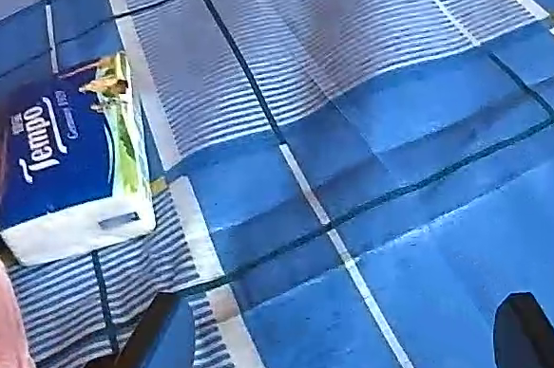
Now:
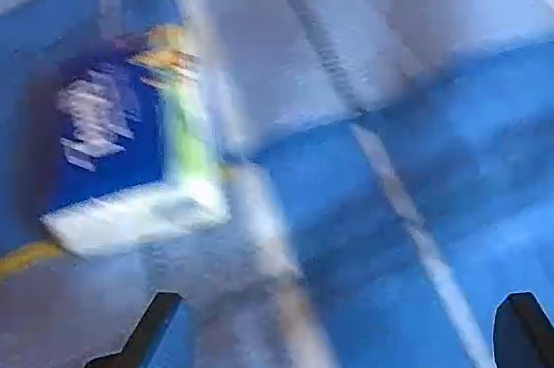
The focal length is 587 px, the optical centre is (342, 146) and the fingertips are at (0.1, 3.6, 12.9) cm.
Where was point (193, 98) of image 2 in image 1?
[132, 121]
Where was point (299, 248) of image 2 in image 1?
[228, 255]
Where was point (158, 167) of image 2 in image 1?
[106, 184]
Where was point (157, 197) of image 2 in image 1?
[103, 211]
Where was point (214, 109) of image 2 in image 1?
[146, 130]
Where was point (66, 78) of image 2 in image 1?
[21, 104]
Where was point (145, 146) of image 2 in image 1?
[93, 165]
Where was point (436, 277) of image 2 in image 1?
[358, 277]
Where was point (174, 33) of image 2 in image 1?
[119, 63]
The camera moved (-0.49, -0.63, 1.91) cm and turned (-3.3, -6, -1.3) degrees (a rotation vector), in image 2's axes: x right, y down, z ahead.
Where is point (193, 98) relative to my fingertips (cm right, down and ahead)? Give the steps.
Match in image 1: (132, 121)
Lens distortion: small
Corrected for the turn = (132, 121) rotated by (3.3, 6, 1.3) degrees = (199, 84)
Parallax in y = 84 − 98 = -14 px
Pixels from centre = 84 − 146 = -62 px
Depth = (focal length × move down − pixels from centre × move ahead) ÷ parallax = (587 × (-0.63) − (-62) × 1.91) ÷ (-14) = (-369.81 − (-118.42)) ÷ (-14) = -251.39 ÷ (-14) = 18.0 cm
Right of the camera = (x − centre x) × depth ÷ focal length = (193 − 342) × 18.0 ÷ 587 = -4.6 cm
Down from the camera = (y − centre y) × depth ÷ focal length = (98 − 146) × 18.0 ÷ 587 = -1.5 cm
Offset = (right, down, depth) − fingertips = (-4.6, -1.5, 18.0) − (0.1, 3.6, 12.9) = (-4.7, -5.1, 5.1) cm
Between the fingers? no
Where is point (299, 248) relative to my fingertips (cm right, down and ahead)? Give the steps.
Match in image 1: (228, 255)
Lens distortion: small
Corrected for the turn = (228, 255) rotated by (3.3, 6, 1.3) degrees = (289, 217)
Parallax in y = 217 − 248 = -31 px
Pixels from centre = 217 − 146 = 71 px
Depth = (focal length × move down − pixels from centre × move ahead) ÷ parallax = (587 × (-0.63) − 71 × 1.91) ÷ (-31) = (-369.81 − 135.61) ÷ (-31) = -505.42 ÷ (-31) = 16.3 cm
Right of the camera = (x − centre x) × depth ÷ focal length = (299 − 342) × 16.3 ÷ 587 = -1.2 cm
Down from the camera = (y − centre y) × depth ÷ focal length = (248 − 146) × 16.3 ÷ 587 = 2.8 cm
Offset = (right, down, depth) − fingertips = (-1.2, 2.8, 16.3) − (0.1, 3.6, 12.9) = (-1.3, -0.8, 3.4) cm
Between the fingers? no
